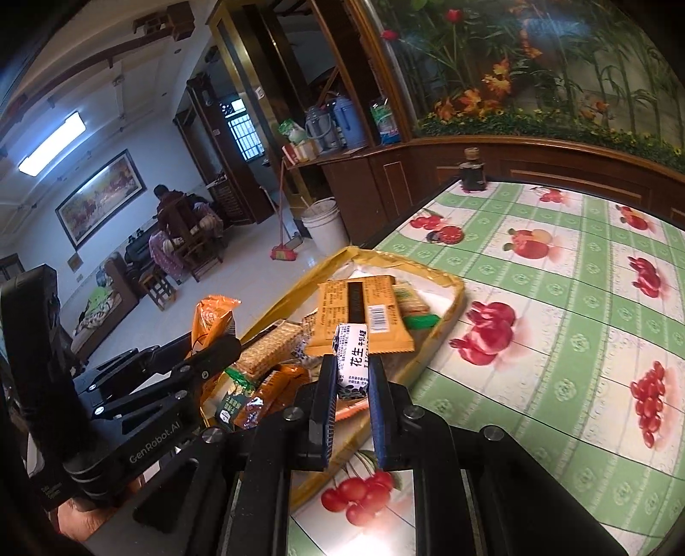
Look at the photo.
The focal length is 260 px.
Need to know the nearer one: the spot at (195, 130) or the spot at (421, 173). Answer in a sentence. The nearer to the camera, of the spot at (195, 130) and the spot at (421, 173), is the spot at (421, 173).
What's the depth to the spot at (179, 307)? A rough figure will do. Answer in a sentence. Seen from the camera, the spot at (179, 307) lies at a depth of 2.5 m.
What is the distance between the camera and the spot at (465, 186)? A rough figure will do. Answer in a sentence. The picture puts the spot at (465, 186) at a depth of 0.5 m.
